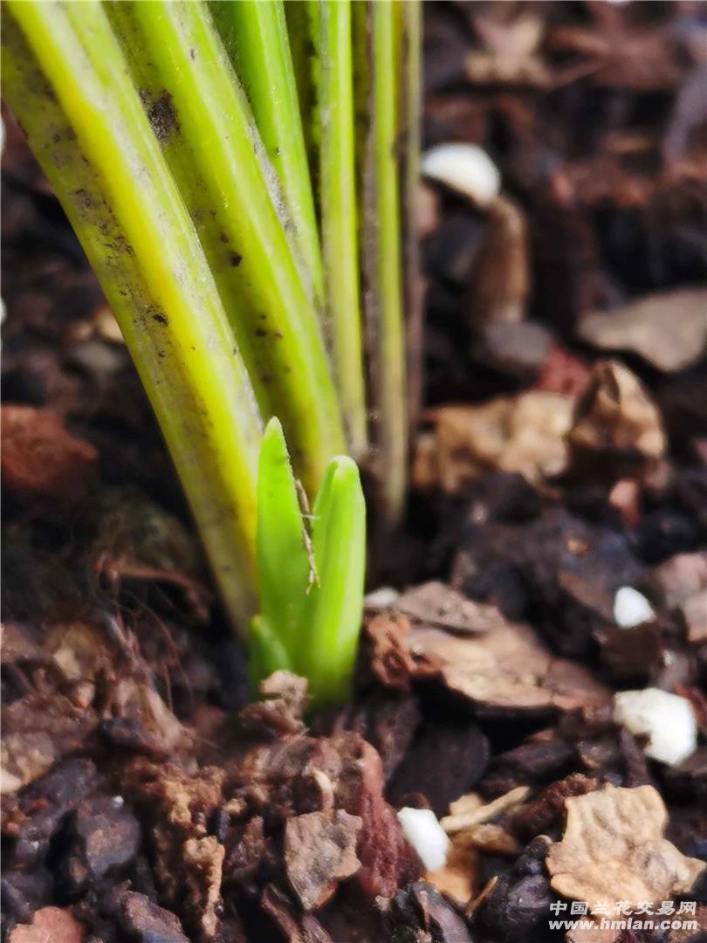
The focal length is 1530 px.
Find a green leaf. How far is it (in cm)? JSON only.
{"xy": [333, 585], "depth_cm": 9.9}
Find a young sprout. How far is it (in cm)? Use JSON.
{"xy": [309, 574], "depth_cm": 9.9}
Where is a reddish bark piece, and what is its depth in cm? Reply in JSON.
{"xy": [375, 817], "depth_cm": 9.6}
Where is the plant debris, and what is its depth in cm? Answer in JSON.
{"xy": [506, 670], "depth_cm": 10.6}
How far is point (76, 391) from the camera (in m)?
0.118
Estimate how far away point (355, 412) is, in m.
0.112
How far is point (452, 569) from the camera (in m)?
0.113
